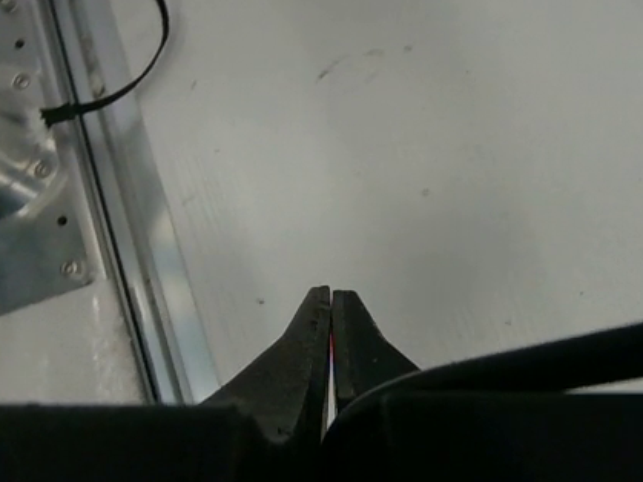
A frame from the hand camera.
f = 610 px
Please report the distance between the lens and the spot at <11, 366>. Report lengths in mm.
343 millimeters.

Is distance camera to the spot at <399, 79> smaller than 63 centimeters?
Yes.

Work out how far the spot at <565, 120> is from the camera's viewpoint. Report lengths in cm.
35.0 centimeters.

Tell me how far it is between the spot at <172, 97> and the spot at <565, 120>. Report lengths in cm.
23.7 centimeters.

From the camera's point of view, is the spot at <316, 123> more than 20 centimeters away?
Yes.

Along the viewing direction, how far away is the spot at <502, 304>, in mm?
337 millimeters.

